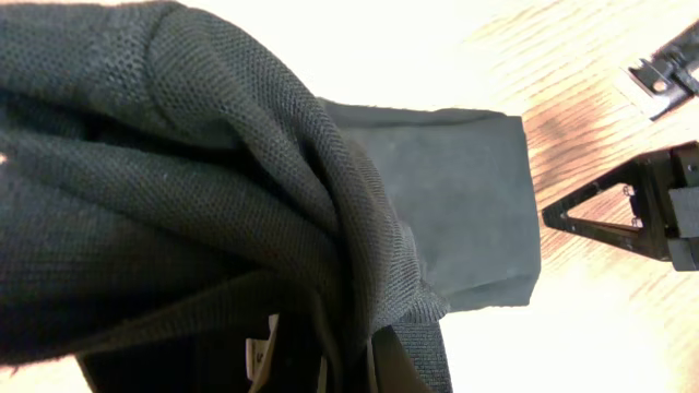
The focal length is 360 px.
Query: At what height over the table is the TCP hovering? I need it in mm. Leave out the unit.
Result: 173
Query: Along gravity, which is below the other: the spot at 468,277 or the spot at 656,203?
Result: spot at 468,277
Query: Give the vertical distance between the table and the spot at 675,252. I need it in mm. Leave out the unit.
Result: 110
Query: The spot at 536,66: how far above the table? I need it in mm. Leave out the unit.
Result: 0
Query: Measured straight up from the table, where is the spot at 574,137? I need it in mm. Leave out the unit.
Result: 0
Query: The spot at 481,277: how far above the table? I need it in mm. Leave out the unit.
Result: 17
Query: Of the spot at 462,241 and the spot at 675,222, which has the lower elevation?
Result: spot at 462,241
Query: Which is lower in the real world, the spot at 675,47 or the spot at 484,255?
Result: spot at 484,255
